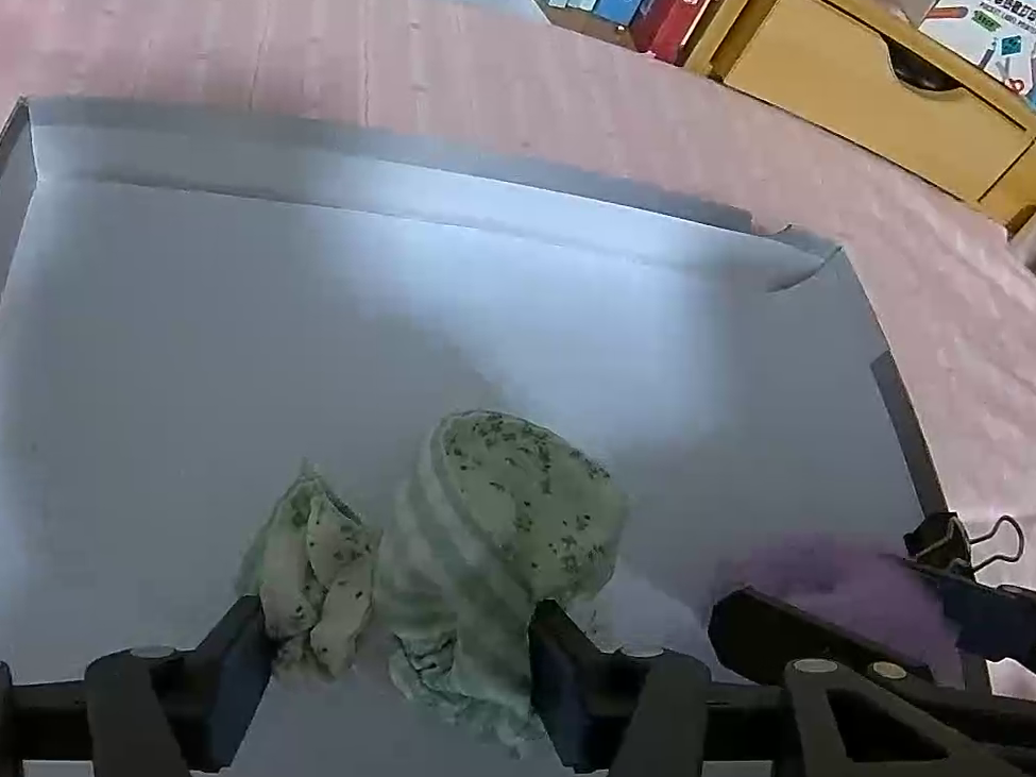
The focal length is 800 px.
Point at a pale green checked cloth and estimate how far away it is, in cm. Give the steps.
Pixel: (507, 519)
Edge pixels: (389, 525), (556, 601)
Size in pixels = sqrt((556 - 389)^2 + (601 - 525)^2) = 183 px
Actual size ≈ 3.2 cm
Depth = focal length * actual size / size in pixels = 800 * 3.2 / 183 = 14.0 cm
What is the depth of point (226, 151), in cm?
22.3
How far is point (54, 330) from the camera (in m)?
0.198
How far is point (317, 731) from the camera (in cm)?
16.9
